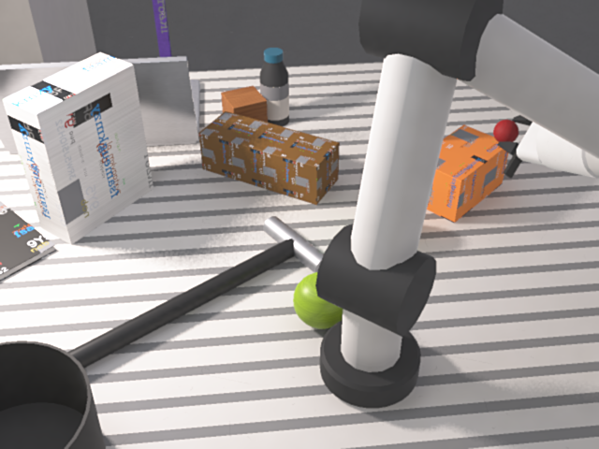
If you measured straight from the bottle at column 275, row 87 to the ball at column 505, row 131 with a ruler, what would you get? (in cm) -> around 39.8 centimeters
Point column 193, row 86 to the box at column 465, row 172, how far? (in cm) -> around 55.5 centimeters
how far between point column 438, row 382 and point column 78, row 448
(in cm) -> around 38.0 centimeters
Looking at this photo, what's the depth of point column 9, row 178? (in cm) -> around 108.8 centimeters
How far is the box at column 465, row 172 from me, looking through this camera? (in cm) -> around 96.7 centimeters
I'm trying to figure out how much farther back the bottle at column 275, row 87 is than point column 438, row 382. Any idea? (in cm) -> around 36.9 centimeters
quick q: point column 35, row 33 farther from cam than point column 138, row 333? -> yes
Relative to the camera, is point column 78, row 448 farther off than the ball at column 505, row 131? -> no
